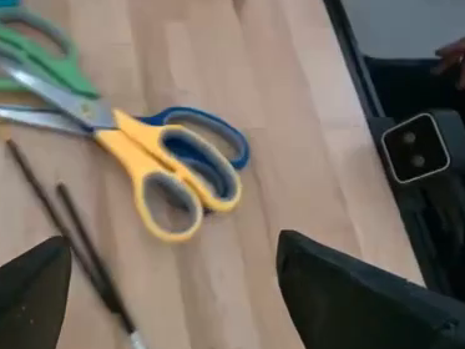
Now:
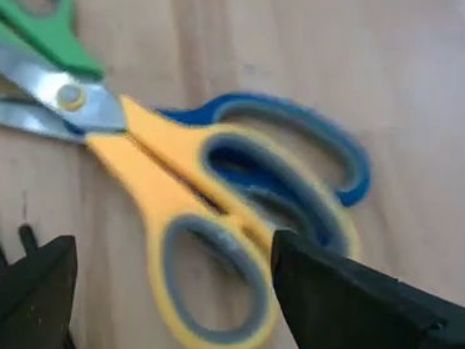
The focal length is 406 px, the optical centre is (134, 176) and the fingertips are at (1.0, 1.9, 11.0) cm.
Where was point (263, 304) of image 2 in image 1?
[194, 216]
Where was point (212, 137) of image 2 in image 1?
[165, 132]
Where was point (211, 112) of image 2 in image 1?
[163, 117]
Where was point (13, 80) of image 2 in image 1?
[47, 99]
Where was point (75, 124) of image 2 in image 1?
[88, 125]
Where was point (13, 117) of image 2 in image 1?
[47, 122]
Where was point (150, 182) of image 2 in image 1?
[132, 156]
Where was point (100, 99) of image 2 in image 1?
[100, 110]
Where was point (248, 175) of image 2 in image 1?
[186, 152]
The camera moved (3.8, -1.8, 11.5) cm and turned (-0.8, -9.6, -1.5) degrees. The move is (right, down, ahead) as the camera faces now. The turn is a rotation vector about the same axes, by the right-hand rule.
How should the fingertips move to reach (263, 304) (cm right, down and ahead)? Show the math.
Match in image 1: (194, 216)
Lens distortion: small
With the camera's turn undone = (194, 216) rotated by (0.8, 9.6, 1.5) degrees = (265, 214)
Parallax in y = 214 - 304 = -90 px
Pixels from centre = 214 - 176 = 38 px
Depth = (focal length * move down - pixels from centre * move ahead) / parallax = (406 * (-1.8) - 38 * 11.5) / (-90) = (-730.8 - 437) / (-90) = -1167.8 / (-90) = 13.0 cm
Right of the camera = (x - centre x) * depth / focal length = (263 - 134) * 13.0 / 406 = 4.1 cm
Down from the camera = (y - centre y) * depth / focal length = (304 - 176) * 13.0 / 406 = 4.1 cm
Offset = (right, down, depth) - fingertips = (4.1, 4.1, 13.0) - (1.0, 1.9, 11.0) = (3.1, 2.2, 2.0) cm
Would closing now pinch that exact spot? no
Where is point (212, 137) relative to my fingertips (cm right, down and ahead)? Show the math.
Match in image 1: (165, 132)
Lens distortion: small
With the camera's turn undone = (165, 132) rotated by (0.8, 9.6, 1.5) degrees = (236, 127)
Parallax in x = 236 - 212 = 24 px
Pixels from centre = 236 - 134 = 102 px
Depth = (focal length * move right - pixels from centre * move ahead) / parallax = (406 * 3.8 - 102 * 11.5) / 24 = (1542.8 - 1173) / 24 = 369.8 / 24 = 15.4 cm
Right of the camera = (x - centre x) * depth / focal length = (212 - 134) * 15.4 / 406 = 3.0 cm
Down from the camera = (y - centre y) * depth / focal length = (137 - 176) * 15.4 / 406 = -1.5 cm
Offset = (right, down, depth) - fingertips = (3.0, -1.5, 15.4) - (1.0, 1.9, 11.0) = (2.0, -3.4, 4.4) cm
Would closing now pinch that exact spot? no
